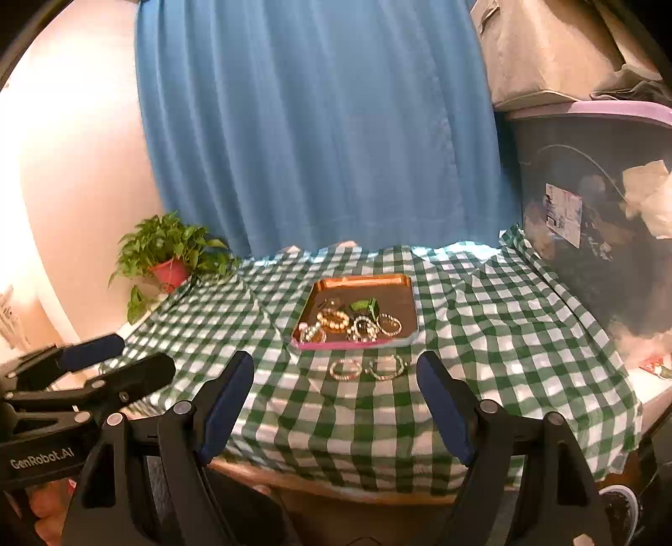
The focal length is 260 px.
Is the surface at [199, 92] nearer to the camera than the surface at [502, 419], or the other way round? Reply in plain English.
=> I'd say the surface at [502, 419].
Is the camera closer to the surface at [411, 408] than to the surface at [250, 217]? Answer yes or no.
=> Yes
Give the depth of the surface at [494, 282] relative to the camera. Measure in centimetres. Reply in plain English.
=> Somewhere near 55.3 cm.
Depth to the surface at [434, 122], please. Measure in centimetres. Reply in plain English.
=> Around 54.4 cm.
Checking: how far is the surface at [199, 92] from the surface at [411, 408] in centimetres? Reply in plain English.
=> They're about 105.2 cm apart.
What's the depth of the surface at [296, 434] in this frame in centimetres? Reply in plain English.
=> Roughly 32.2 cm from the viewpoint.
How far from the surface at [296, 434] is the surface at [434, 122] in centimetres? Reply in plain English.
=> About 75.1 cm, straight-line.
